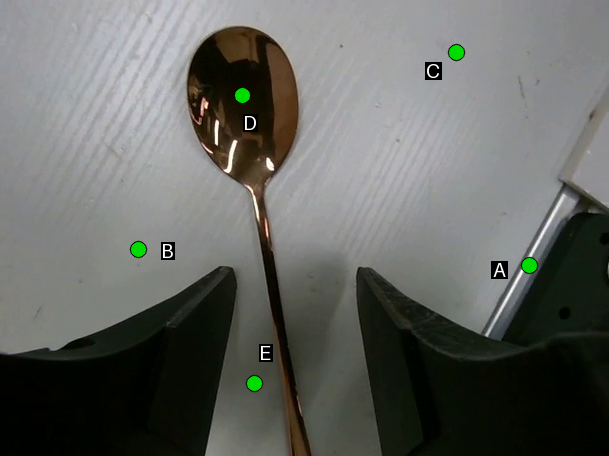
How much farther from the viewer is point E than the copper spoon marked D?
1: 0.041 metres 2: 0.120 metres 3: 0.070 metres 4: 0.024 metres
4
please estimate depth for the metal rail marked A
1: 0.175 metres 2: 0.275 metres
1
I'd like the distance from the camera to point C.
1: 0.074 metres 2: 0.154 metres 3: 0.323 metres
2
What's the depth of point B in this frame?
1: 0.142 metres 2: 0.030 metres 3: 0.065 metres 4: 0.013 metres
1
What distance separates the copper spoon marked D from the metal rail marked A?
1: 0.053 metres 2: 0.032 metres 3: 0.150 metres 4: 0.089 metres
3
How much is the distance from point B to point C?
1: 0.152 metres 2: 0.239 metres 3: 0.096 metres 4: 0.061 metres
1
